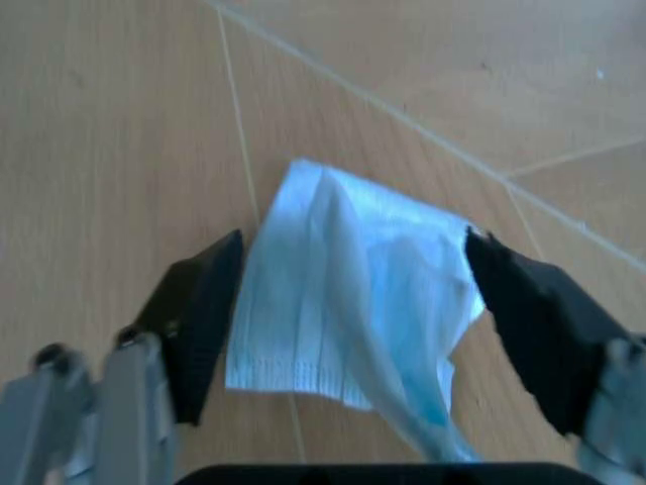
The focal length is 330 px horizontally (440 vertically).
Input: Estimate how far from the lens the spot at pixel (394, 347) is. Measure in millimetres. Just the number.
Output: 129
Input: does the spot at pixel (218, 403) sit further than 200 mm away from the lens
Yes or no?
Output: no
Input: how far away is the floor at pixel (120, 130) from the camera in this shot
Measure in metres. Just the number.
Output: 0.170
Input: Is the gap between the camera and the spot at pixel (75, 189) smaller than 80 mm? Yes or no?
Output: no
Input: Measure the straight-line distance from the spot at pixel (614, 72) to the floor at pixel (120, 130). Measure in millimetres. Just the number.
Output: 330
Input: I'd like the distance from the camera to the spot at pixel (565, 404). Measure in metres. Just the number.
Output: 0.081
